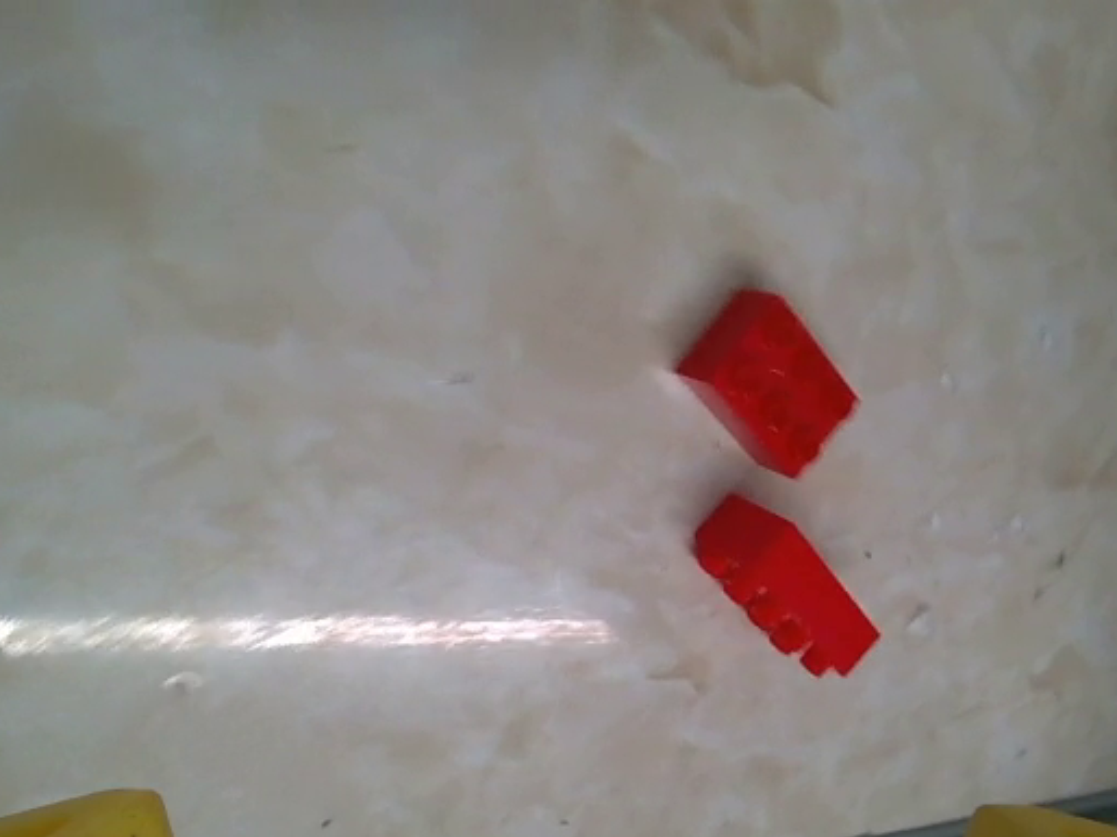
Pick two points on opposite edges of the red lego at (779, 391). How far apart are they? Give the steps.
Actual size ≈ 5.0 cm
Endpoints: (715, 318), (824, 442)
Apparent size = sqrt((824 - 715)^2 + (442 - 318)^2) = 165 px
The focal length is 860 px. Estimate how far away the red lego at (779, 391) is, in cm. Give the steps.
Depth = focal length * actual size / apparent size = 860 * 5.0 / 165 = 26.1 cm
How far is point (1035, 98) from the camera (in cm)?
27.5
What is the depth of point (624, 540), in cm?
26.2
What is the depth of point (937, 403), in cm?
30.1
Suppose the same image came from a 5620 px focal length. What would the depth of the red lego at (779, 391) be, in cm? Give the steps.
Depth = focal length * actual size / apparent size = 5620 * 5.0 / 165 = 170.3 cm
